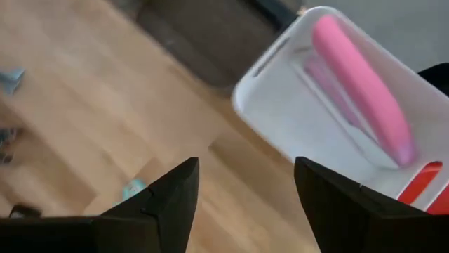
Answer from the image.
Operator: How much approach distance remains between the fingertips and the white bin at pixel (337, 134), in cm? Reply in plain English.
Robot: To be level with the white bin at pixel (337, 134), the gripper must still advance 15.7 cm.
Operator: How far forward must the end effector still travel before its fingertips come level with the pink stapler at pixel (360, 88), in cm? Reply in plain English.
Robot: The approach depth from the fingertips to the pink stapler at pixel (360, 88) is about 11.9 cm.
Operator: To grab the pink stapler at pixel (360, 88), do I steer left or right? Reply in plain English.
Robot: With respect to the fingers, the pink stapler at pixel (360, 88) is located on the right.
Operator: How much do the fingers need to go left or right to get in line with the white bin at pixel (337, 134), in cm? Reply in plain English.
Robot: Lining my fingers up with the white bin at pixel (337, 134) takes a sideways move of 12.0 cm to the right.
